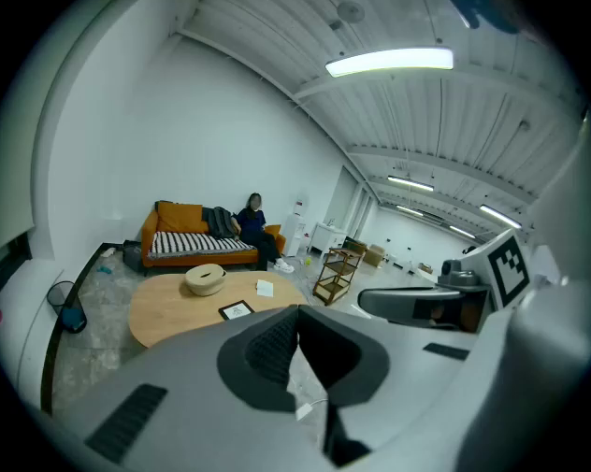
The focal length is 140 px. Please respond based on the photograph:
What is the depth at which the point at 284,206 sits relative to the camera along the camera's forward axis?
2.563 meters

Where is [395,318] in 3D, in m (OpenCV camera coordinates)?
(0.087, 0.072, 0.098)

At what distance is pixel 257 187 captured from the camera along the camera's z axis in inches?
81.33

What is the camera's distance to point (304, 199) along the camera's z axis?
2.622m

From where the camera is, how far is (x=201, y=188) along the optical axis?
60.30 inches

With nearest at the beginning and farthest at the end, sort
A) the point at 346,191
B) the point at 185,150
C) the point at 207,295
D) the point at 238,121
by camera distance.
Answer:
the point at 207,295 → the point at 185,150 → the point at 238,121 → the point at 346,191

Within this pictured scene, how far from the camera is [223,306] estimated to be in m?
0.618

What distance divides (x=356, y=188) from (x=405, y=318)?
5.081m

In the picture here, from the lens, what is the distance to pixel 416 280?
163.11 inches

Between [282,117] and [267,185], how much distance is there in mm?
1159

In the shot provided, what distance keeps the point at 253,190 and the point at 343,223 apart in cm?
341.6

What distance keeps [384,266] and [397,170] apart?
343.4cm

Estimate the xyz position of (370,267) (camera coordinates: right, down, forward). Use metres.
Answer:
(2.320, 0.984, 4.012)

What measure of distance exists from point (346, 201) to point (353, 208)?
17.59 inches

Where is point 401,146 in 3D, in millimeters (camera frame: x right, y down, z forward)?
(2016, -1703, 2039)

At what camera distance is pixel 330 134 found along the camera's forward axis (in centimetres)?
245.1

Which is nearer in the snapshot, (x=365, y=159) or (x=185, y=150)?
(x=185, y=150)

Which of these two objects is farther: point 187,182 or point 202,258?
point 187,182

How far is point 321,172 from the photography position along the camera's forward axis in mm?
2923

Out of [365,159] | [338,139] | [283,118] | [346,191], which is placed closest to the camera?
[283,118]

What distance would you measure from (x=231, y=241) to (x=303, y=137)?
218.9 centimetres

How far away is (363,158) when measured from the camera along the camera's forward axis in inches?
129.70
